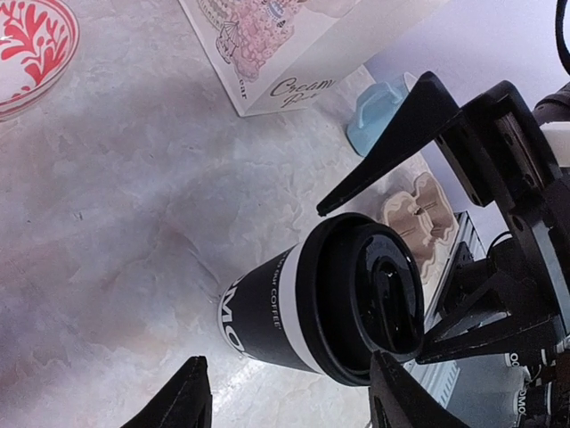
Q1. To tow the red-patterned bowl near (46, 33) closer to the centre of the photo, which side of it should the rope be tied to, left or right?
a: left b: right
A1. b

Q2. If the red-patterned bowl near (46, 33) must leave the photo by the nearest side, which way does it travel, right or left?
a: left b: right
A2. a

